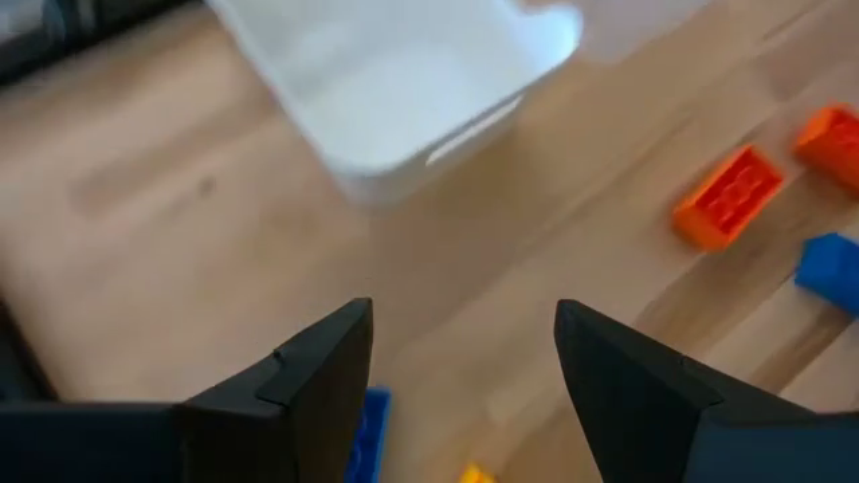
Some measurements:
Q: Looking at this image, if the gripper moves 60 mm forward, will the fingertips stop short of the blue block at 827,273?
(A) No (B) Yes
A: B
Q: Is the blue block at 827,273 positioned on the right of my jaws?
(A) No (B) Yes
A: B
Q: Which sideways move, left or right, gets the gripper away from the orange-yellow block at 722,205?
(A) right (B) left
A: B
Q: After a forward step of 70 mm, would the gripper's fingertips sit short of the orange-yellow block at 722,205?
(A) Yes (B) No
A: A
